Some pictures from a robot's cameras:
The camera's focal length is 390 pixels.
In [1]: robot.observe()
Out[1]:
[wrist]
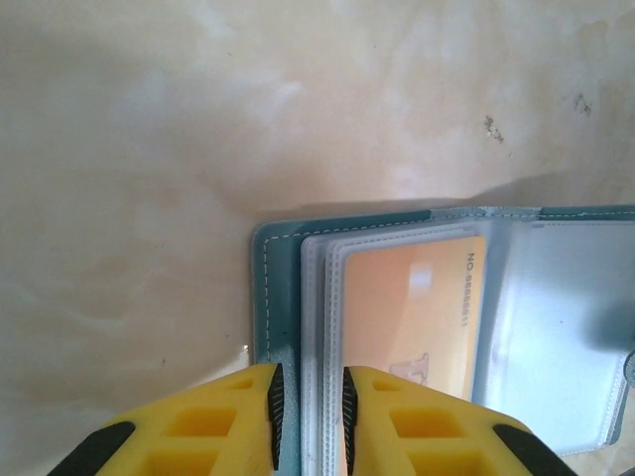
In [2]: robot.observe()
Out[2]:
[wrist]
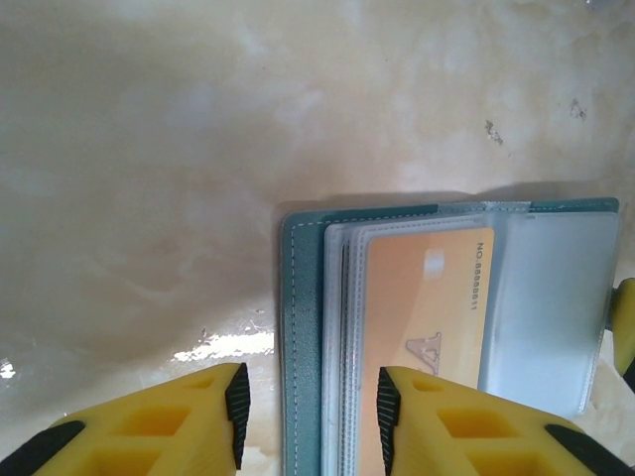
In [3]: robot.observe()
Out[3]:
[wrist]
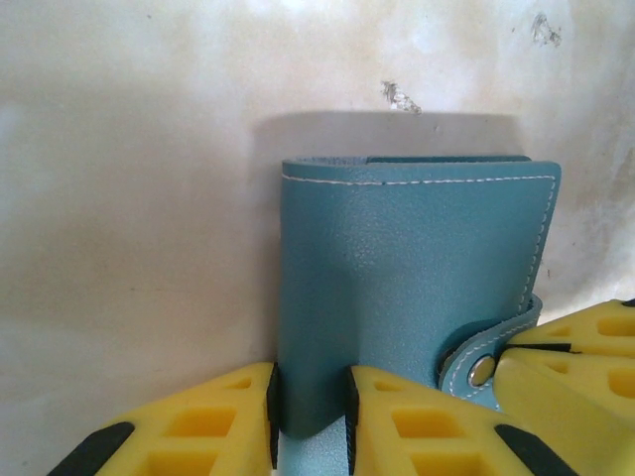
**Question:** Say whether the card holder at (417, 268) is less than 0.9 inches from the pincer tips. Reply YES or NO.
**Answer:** NO

